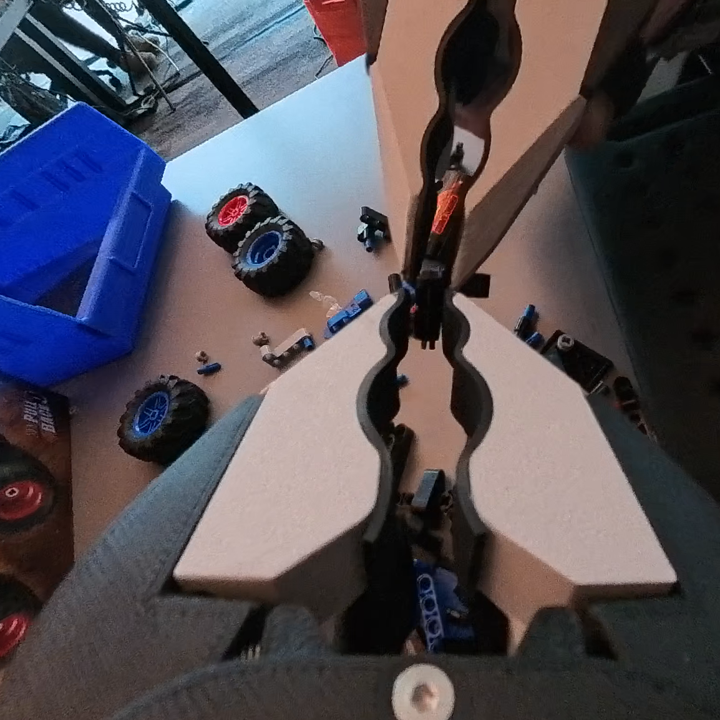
The camera is separated from the spot at pixel <155, 520> by 7.7 cm.
Seen from the camera, the blue bin @ <24, 231> lies at a depth of 57.6 cm.
The range from the camera to the small black toy-brick assembly @ <435, 263> is 14.4 cm.
The spot at pixel <312, 230> has a depth from the camera of 38.1 cm.
